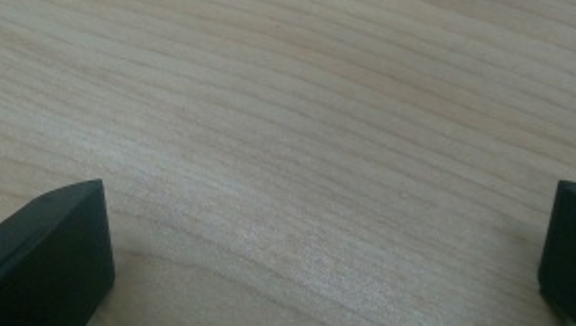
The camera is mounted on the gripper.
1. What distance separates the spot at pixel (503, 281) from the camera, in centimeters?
9.5 centimeters.
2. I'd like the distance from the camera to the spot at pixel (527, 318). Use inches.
3.6 inches.
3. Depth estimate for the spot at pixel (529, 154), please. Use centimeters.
10.9 centimeters.
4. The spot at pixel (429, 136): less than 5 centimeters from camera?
No.
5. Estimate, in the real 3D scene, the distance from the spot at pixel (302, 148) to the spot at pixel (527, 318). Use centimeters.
6.1 centimeters.
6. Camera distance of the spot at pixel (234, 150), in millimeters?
109 millimeters.
